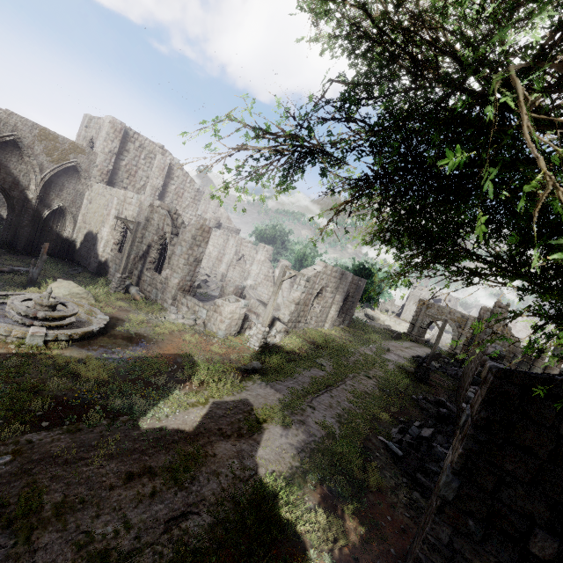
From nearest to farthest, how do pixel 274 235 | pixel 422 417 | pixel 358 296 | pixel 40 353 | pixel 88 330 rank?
pixel 40 353 < pixel 88 330 < pixel 422 417 < pixel 358 296 < pixel 274 235

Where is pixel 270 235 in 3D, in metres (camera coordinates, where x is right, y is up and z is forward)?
(-1.96, 8.24, 50.22)

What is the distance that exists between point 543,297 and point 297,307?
19.2 m

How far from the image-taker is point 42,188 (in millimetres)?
22641

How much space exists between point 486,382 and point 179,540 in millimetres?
5991

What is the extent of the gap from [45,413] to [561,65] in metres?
9.51

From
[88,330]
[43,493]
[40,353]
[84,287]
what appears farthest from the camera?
[84,287]

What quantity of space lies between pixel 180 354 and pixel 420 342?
125 feet

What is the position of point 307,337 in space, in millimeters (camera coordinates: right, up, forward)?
(1972, -4245, 21391)

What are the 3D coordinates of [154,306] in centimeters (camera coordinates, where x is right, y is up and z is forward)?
(-727, -143, 1611)

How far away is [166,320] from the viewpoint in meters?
15.1

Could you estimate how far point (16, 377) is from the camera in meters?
7.26

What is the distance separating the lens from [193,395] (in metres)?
8.98

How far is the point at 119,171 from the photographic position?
2691 cm

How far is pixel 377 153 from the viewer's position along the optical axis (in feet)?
9.23

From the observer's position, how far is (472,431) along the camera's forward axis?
4609 millimetres

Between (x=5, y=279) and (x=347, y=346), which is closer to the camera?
(x=5, y=279)

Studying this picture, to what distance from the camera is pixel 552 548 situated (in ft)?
12.8

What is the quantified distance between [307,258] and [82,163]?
2748 cm

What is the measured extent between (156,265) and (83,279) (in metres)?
4.46

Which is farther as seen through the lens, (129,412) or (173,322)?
(173,322)

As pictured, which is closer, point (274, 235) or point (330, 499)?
point (330, 499)

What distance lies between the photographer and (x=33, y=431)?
5965 mm
